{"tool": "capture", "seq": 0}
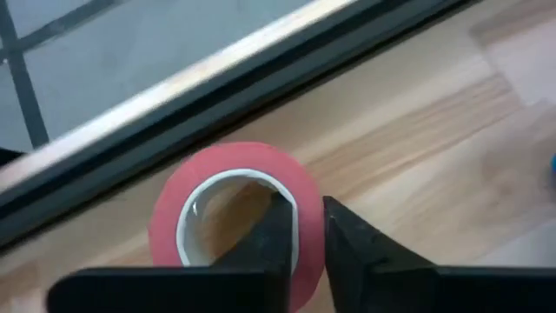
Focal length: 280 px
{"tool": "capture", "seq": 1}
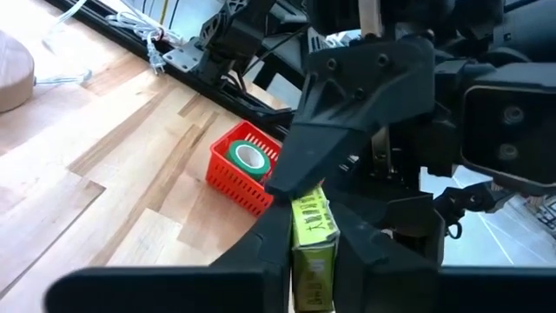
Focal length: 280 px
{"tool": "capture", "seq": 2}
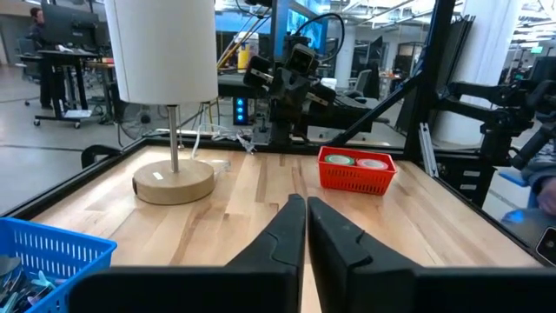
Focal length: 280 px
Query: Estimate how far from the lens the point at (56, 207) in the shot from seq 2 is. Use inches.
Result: roughly 18.5 inches
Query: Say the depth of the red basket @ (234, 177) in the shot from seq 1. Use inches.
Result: roughly 14.5 inches
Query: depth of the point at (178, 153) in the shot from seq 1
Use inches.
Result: roughly 16.2 inches
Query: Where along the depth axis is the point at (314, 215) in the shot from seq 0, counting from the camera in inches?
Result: roughly 3.8 inches
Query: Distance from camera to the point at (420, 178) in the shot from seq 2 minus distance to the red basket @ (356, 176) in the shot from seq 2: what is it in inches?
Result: roughly 4.0 inches
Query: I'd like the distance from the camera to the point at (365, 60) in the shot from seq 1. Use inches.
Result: roughly 5.2 inches
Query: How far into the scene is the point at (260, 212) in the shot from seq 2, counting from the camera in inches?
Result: roughly 19.2 inches
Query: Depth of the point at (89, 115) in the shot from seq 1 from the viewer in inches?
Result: roughly 14.5 inches
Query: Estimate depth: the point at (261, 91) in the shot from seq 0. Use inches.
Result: roughly 5.7 inches
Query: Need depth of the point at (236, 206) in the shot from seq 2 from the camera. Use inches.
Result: roughly 19.8 inches
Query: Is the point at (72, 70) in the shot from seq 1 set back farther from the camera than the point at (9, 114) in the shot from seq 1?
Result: yes
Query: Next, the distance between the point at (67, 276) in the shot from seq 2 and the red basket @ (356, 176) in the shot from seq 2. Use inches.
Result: roughly 19.2 inches
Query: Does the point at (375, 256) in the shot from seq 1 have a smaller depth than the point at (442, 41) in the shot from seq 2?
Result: yes
